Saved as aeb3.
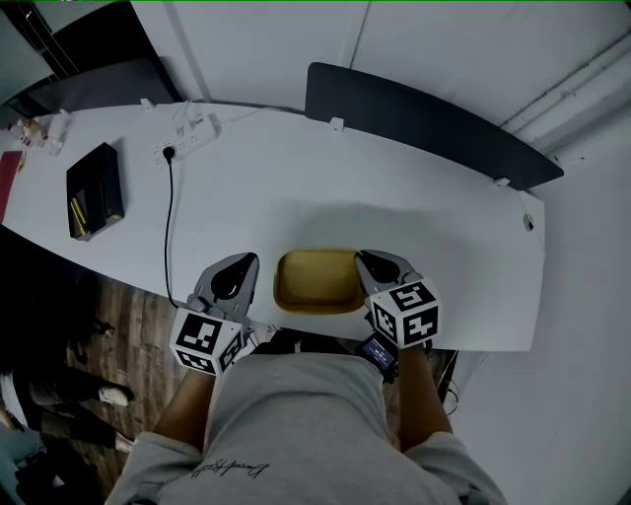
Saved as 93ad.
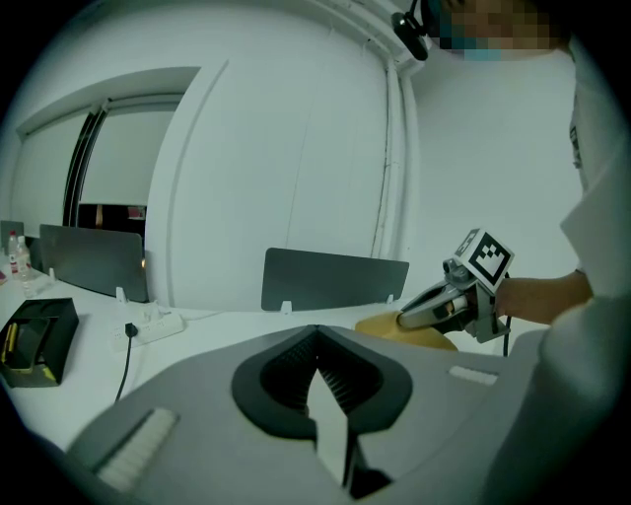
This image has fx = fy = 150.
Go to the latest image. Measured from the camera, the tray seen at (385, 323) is 8 in away.
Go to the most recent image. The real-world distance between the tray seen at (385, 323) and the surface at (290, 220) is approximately 21 in.
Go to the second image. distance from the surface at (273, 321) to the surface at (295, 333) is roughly 18 in
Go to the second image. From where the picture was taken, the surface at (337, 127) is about 25 in away.
